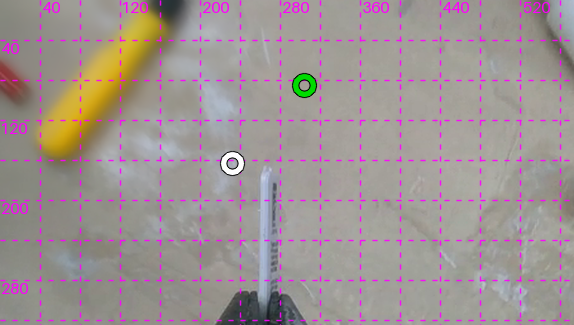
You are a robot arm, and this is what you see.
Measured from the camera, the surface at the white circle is 0.27 meters away.
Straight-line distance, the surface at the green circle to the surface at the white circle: 0.05 meters.
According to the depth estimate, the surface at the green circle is 0.28 meters from the camera.
